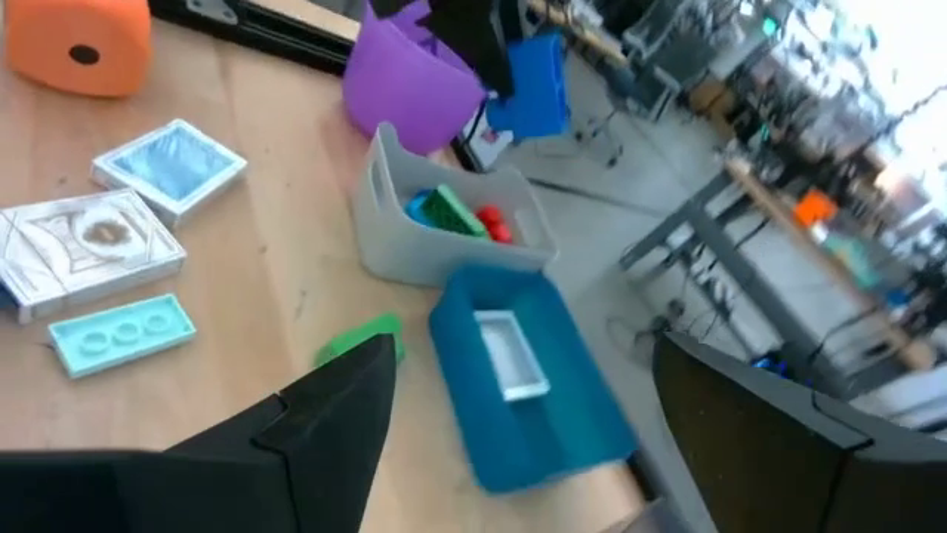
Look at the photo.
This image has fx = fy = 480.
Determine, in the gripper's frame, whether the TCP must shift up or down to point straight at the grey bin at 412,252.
Move down.
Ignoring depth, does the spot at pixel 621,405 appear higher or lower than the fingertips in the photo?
The spot at pixel 621,405 is lower in the photo.
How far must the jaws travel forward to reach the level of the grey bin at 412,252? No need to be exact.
Estimated 30 centimetres.
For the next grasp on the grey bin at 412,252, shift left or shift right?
My answer: left.
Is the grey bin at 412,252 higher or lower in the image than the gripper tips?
In the image, the grey bin at 412,252 appears higher than the gripper tips.
